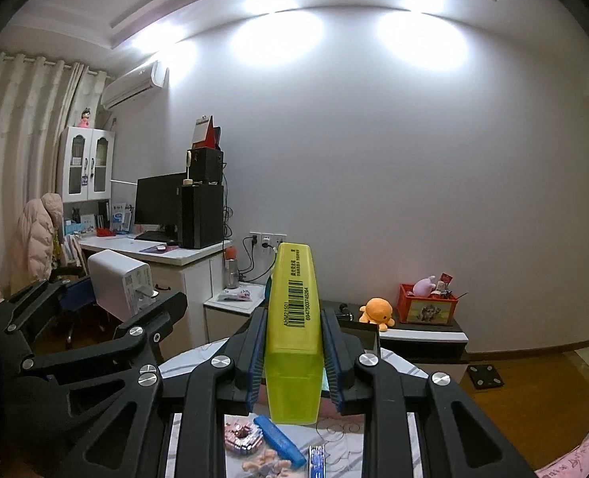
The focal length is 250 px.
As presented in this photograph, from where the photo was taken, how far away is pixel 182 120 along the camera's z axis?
1572 millimetres

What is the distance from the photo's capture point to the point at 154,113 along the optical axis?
1.639m

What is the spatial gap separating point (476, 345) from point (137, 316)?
1940mm

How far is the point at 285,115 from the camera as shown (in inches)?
54.59

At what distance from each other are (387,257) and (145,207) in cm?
168.1

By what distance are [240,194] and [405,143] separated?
106.5 centimetres

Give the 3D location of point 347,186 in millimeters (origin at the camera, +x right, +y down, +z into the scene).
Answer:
(302, -305, 1366)

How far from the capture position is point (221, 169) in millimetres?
1430

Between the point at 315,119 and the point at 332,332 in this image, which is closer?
the point at 332,332

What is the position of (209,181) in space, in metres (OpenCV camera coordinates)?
(-0.487, -0.337, 1.334)

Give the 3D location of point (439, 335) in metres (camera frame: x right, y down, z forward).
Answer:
(0.738, 0.479, 1.016)

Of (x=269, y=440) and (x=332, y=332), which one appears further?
(x=269, y=440)

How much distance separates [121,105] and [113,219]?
116.7cm

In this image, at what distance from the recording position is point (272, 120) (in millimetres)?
1410

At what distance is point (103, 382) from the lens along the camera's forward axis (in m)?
0.056

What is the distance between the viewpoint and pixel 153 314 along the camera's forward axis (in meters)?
0.107

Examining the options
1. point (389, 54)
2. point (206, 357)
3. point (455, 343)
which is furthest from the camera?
point (389, 54)

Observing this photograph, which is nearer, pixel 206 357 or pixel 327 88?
pixel 206 357

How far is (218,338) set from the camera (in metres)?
1.284

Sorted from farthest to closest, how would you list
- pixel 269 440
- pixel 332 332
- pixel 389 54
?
pixel 389 54 > pixel 269 440 > pixel 332 332

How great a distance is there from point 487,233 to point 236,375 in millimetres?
1660

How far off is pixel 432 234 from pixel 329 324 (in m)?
1.428

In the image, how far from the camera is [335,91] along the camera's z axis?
1.292 m
